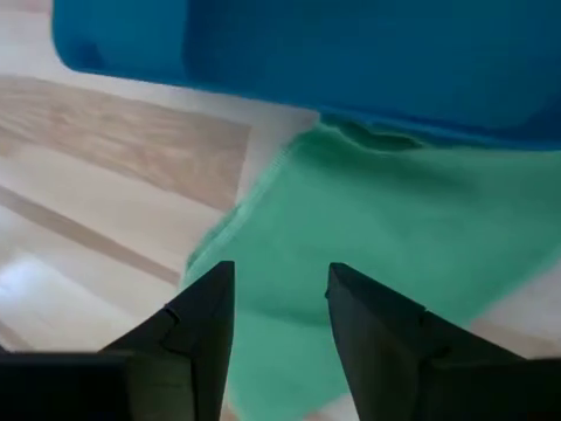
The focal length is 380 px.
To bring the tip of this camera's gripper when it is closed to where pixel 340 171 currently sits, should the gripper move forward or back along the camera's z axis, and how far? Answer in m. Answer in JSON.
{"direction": "forward", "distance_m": 0.055}

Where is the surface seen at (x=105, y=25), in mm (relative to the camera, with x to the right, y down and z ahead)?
(-78, -83, 163)

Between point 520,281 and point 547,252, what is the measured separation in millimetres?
14

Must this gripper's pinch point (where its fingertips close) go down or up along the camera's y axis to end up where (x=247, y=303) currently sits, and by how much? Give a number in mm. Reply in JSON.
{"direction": "down", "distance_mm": 28}

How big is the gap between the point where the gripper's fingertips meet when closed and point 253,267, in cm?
8.0

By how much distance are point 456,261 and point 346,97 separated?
7.9 cm

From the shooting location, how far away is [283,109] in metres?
0.18

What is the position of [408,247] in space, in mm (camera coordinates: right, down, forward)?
(51, 15, 158)

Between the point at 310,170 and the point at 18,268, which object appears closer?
the point at 310,170

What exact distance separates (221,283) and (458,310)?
0.358ft

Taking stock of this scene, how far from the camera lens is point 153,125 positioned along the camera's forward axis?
213 mm

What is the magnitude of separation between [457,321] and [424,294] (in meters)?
0.01

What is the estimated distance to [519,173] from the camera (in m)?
0.14

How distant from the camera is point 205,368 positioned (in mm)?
64

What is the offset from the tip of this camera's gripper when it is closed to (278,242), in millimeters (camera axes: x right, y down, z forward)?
(-2, -4, 71)

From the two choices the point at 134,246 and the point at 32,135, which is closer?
the point at 134,246

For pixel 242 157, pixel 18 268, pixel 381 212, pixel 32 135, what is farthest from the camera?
pixel 18 268

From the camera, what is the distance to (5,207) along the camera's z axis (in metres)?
0.29

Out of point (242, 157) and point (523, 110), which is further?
point (242, 157)

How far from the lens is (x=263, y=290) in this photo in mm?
187

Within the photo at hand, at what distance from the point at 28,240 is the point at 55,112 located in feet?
0.34

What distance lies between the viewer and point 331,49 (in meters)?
0.16

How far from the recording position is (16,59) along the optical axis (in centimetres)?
26.4

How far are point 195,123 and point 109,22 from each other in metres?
0.06

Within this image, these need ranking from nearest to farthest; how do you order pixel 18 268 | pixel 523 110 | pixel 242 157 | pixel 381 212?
pixel 523 110
pixel 381 212
pixel 242 157
pixel 18 268

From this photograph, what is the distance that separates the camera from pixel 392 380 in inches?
2.76

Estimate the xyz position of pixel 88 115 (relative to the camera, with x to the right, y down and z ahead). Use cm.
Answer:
(-12.5, -6.2, 23.6)
